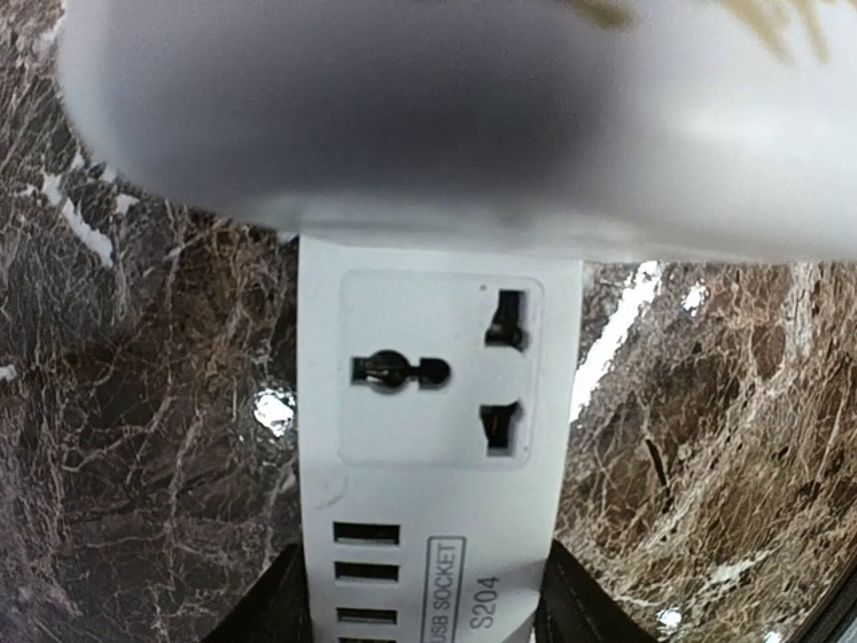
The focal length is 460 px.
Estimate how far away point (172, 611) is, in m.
0.11
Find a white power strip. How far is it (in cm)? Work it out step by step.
Pixel: (438, 355)
Edges: (301, 438), (566, 446)
Size in pixels = sqrt((566 - 301)**2 + (446 - 438)**2) = 265 px
Actual size ~ 4.7 cm
Distance from the camera = focal length * actual size / size in pixels = 460 * 4.7 / 265 = 8.2 cm
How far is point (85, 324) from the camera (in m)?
0.10
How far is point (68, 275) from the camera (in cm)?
10.2
